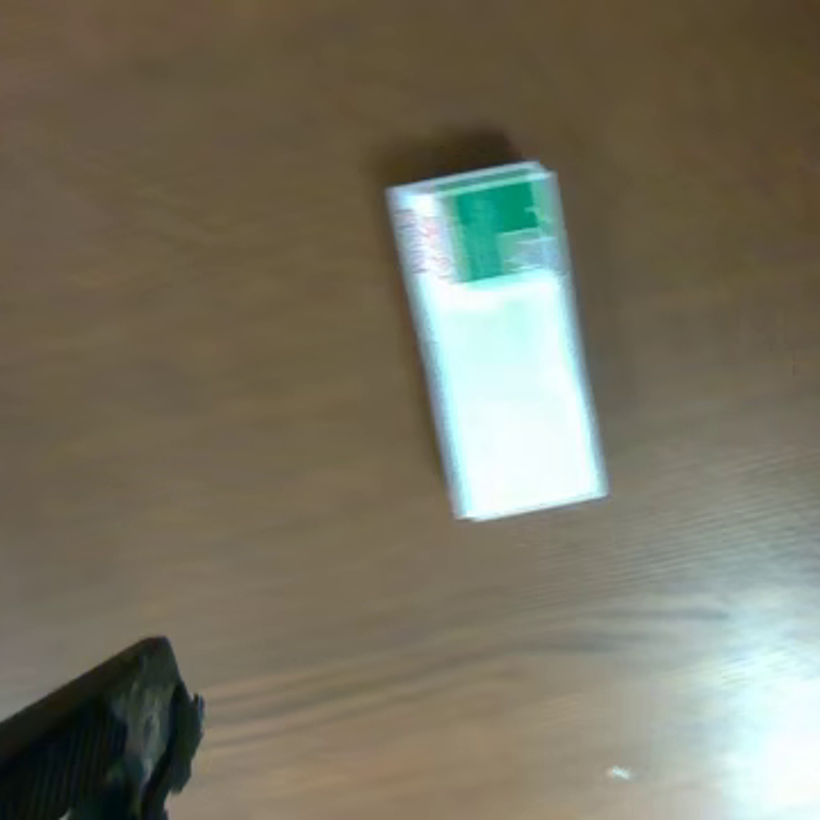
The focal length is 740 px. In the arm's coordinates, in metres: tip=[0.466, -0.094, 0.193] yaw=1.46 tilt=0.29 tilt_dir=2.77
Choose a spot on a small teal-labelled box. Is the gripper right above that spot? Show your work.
Small teal-labelled box: at (474, 219)
Where the gripper would land: (461, 431)
Gap right in the picture: about 0.005 m
Gap up in the picture: about 0.075 m
Picture right, in the arm's axes = (cos(yaw), sin(yaw)) = (cos(1.46), sin(1.46)) = (0.111, 0.994)
Picture up, in the arm's axes = (-sin(yaw), cos(yaw)) = (-0.994, 0.111)
Move = gap right * picture right + gap up * picture up = 0.005 * (0.111, 0.994) + 0.075 * (-0.994, 0.111) = (-0.074, 0.013) m
Goal = tip + move = (0.466, -0.094) + (-0.074, 0.013) = (0.392, -0.081) m
Distance to move = sqrt((-0.074)^2 + 0.013^2) = 0.075 m
Lined up (within 0.02 m)? 0.075 >= 0.02, so no
